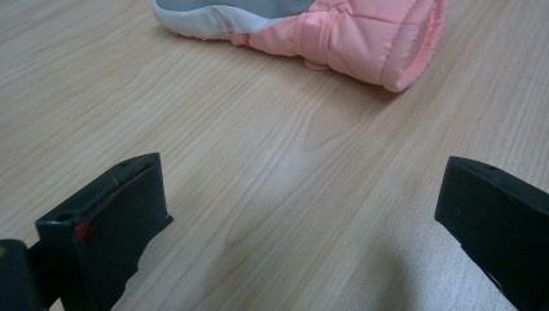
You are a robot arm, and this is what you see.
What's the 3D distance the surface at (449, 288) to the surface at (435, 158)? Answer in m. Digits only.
0.058
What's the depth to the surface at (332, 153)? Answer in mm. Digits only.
140
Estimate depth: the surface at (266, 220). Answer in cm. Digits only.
12.3
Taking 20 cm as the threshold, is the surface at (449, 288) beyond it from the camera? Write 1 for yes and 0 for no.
0
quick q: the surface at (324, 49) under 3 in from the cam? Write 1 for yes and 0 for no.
0
